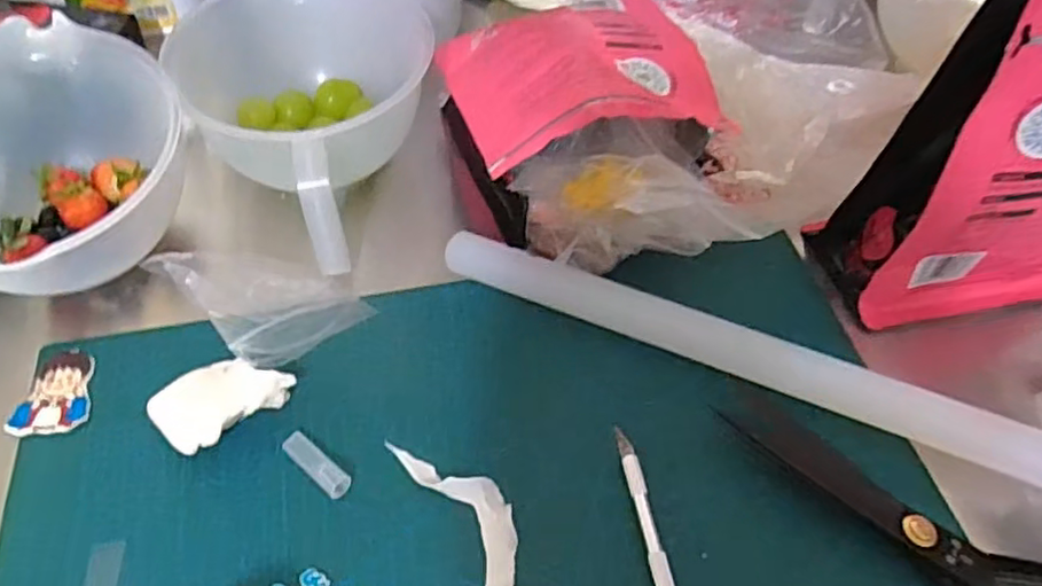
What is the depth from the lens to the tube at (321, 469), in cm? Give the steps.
Edges: (287, 437), (346, 493)
Physical size across the line of sight: about 4.1 cm
Apparent size = sqrt((346 - 287)^2 + (493 - 437)^2) = 81 px
Focal length: about 720 px
Distance from the camera = focal length * physical size / apparent size = 720 * 4.1 / 81 = 36.4 cm
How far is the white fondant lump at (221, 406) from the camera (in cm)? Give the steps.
Edges: (167, 441), (290, 373)
Physical size across the line of sight: about 7.4 cm
Apparent size = sqrt((290 - 167)^2 + (441 - 373)^2) = 141 px
Distance from the camera = focal length * physical size / apparent size = 720 * 7.4 / 141 = 37.8 cm
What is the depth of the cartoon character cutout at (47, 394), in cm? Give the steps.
Edges: (76, 348), (20, 438)
Physical size across the line of sight: about 5.8 cm
Apparent size = sqrt((76 - 20)^2 + (438 - 348)^2) = 106 px
Distance from the camera = focal length * physical size / apparent size = 720 * 5.8 / 106 = 39.4 cm
